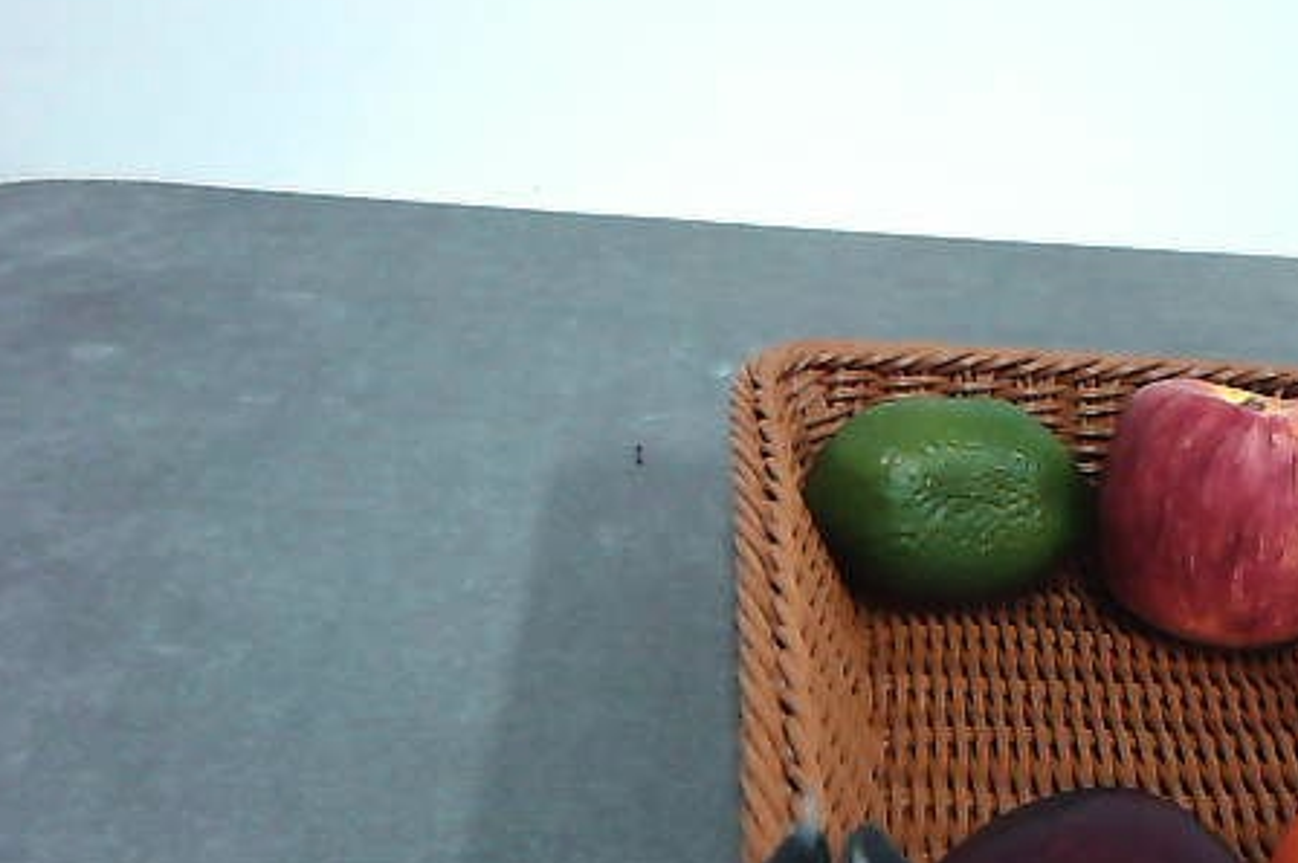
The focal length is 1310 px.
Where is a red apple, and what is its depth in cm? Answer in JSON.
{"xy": [1235, 490], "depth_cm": 33.6}
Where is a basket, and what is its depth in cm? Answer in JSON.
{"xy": [919, 722], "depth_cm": 33.3}
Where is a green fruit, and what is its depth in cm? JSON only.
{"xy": [945, 499], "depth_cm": 35.0}
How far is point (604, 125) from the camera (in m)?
0.697
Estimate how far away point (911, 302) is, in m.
0.643
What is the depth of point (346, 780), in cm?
31.5
